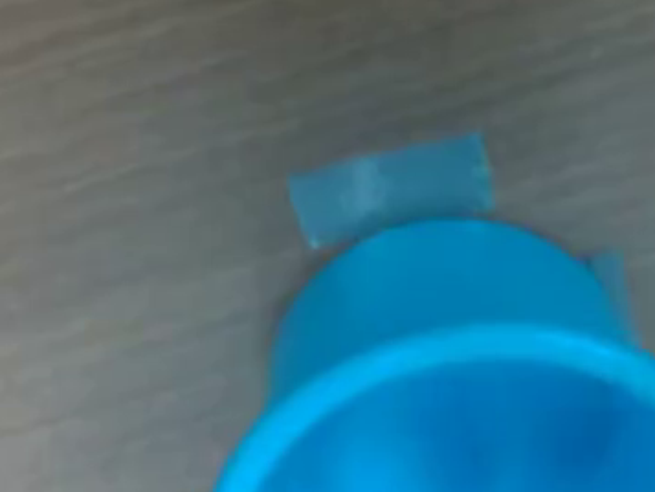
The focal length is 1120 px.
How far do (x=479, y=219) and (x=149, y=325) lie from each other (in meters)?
0.08

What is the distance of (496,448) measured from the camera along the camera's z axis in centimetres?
26.4

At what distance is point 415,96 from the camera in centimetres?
23.8

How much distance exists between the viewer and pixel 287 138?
0.794 feet

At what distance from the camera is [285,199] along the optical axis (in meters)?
0.25

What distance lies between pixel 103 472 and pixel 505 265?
4.62 inches

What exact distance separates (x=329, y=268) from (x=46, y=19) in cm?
7.7

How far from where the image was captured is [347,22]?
23.3 cm

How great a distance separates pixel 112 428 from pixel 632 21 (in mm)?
150

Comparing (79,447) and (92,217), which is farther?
(79,447)

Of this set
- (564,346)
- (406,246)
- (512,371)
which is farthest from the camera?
(512,371)

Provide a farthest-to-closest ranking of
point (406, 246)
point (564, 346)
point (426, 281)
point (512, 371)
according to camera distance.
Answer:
point (512, 371) → point (406, 246) → point (426, 281) → point (564, 346)

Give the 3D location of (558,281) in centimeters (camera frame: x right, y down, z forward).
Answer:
(4.4, 0.7, 21.0)

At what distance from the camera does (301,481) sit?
0.24 metres

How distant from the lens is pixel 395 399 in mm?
259

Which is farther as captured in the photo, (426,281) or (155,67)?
(155,67)

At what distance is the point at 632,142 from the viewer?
24.2cm

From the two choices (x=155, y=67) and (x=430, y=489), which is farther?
(x=430, y=489)

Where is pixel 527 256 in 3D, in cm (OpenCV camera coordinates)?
(4.0, 0.2, 22.2)

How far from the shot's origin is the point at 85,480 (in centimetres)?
27.4

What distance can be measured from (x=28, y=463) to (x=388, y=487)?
0.09 meters

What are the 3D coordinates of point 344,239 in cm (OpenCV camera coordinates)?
(0.4, -0.1, 25.0)

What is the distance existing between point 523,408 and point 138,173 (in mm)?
103
